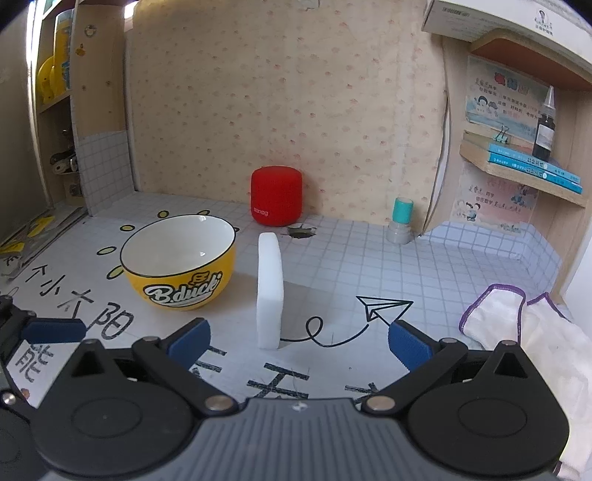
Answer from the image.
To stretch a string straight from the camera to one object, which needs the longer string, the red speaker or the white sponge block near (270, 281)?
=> the red speaker
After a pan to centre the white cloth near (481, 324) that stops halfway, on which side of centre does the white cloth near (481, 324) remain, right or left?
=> right
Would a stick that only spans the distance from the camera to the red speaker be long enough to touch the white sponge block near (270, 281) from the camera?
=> yes
